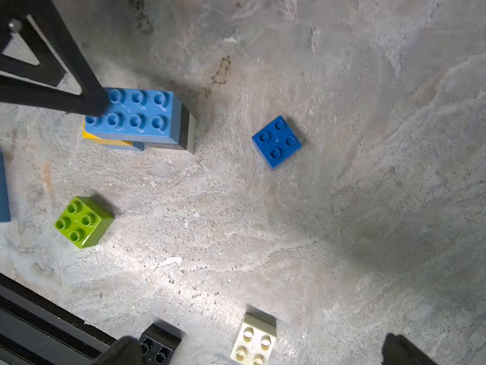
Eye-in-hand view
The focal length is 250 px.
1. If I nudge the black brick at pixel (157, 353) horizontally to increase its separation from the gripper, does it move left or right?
left
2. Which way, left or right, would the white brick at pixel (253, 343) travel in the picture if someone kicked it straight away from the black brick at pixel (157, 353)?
right
